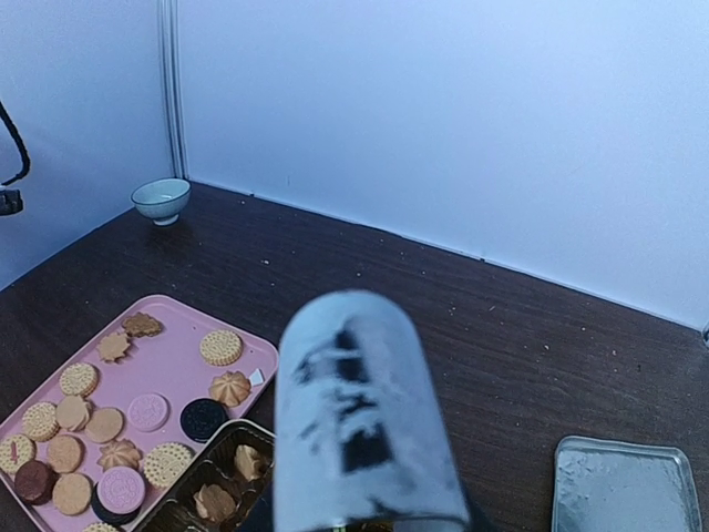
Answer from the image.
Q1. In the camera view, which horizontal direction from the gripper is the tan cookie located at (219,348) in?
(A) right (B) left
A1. (B)

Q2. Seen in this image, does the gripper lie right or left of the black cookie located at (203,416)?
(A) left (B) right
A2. (B)

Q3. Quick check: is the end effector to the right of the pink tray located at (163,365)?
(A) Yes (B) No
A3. (A)

